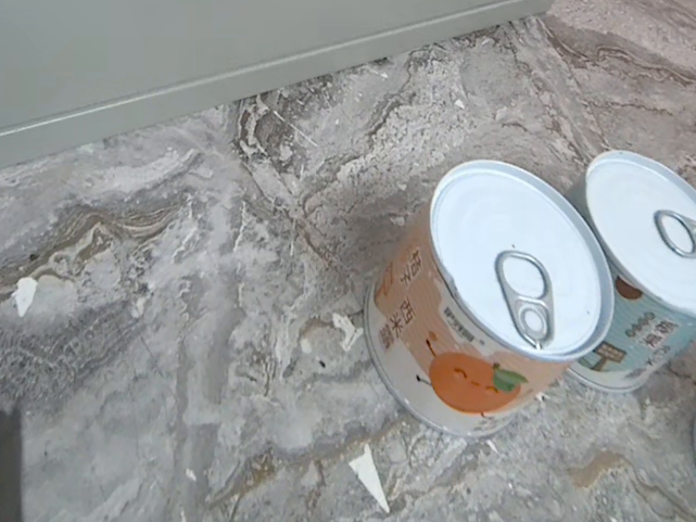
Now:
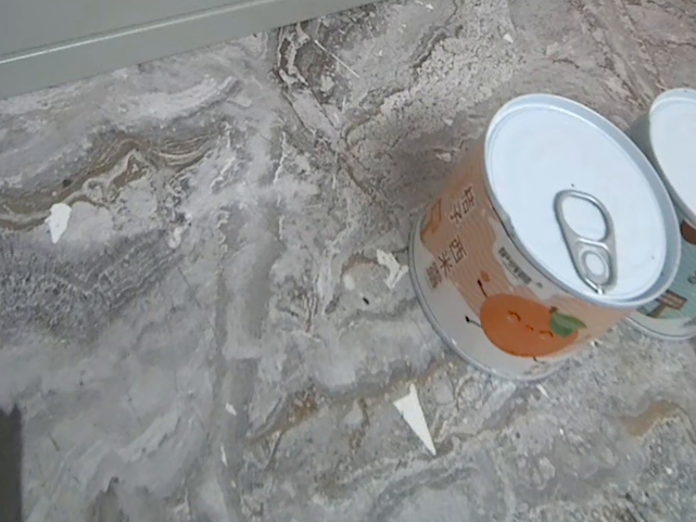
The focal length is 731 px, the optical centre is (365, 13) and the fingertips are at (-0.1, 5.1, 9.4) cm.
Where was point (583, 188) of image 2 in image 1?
[522, 248]
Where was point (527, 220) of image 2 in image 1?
[469, 281]
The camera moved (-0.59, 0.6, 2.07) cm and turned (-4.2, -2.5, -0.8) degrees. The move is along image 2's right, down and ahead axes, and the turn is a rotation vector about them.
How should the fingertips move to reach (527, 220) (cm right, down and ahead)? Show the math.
In image 1: (469, 281)
Lens distortion: small
Without the rotation = (469, 281) rotated by (4.2, 2.5, 0.8) degrees = (496, 225)
Disparity in x = 496 - 527 = -31 px
Pixels from centre = 496 - 365 = 131 px
Depth = (focal length · move right - pixels from centre · move ahead) / disparity = (731 · (-0.59) - 131 · 2.07) / (-31) = (-431.29 - 271.17) / (-31) = -702.46 / (-31) = 22.7 cm
Right of the camera ≈ 5.0 cm
Down from the camera ≈ 6.0 cm
Offset = (right, down, depth) - fingertips = (5.0, 6.0, 22.7) - (-0.1, 5.1, 9.4) = (5.1, 0.9, 13.3) cm
Is that point where the fingertips would close? no
